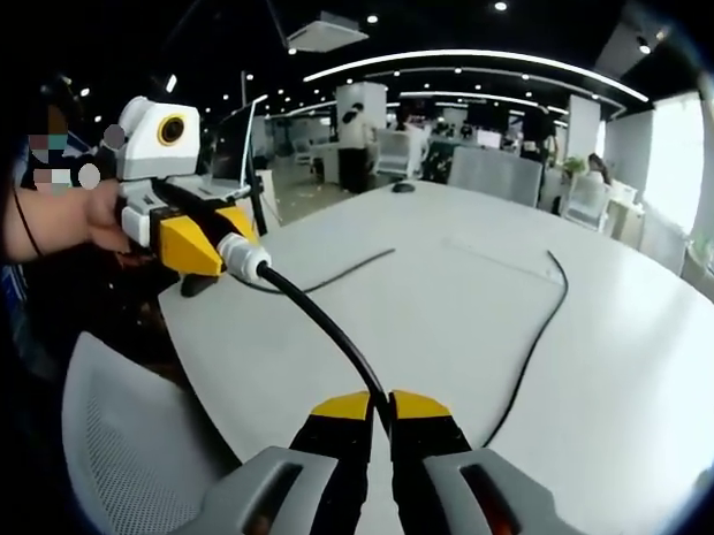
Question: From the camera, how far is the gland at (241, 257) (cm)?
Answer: approx. 12.4 cm

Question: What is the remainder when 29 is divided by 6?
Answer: 5

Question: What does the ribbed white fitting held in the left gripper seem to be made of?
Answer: It seems to be made of plastic.

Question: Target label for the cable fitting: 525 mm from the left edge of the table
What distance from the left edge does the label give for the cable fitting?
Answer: 525 mm

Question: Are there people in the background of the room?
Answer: Yes, a few people can be seen in the background.

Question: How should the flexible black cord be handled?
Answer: Grip it gently and avoid kinking it.

